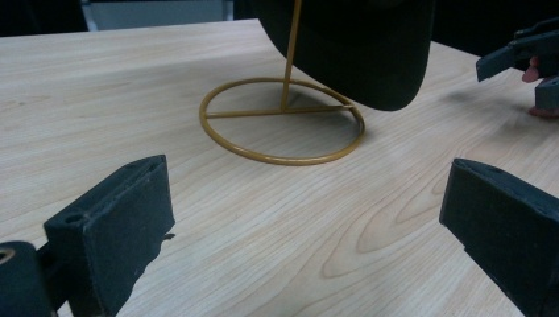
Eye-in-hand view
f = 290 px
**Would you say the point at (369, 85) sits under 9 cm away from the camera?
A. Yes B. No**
B.

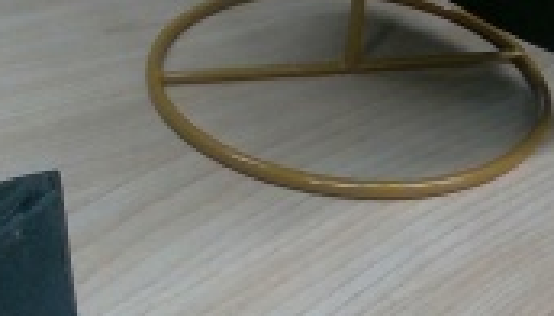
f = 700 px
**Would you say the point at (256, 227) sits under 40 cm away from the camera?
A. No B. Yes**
B.

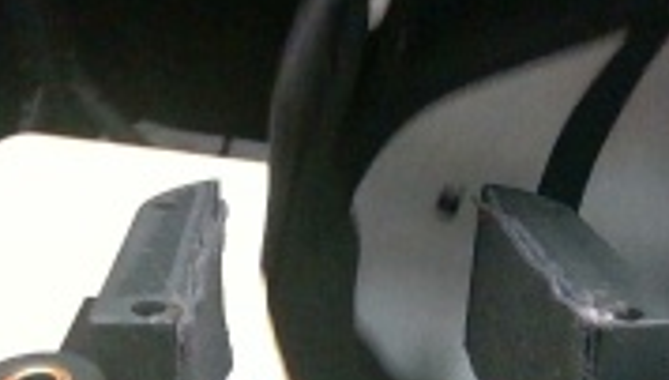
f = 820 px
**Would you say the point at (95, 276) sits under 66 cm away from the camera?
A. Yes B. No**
A.

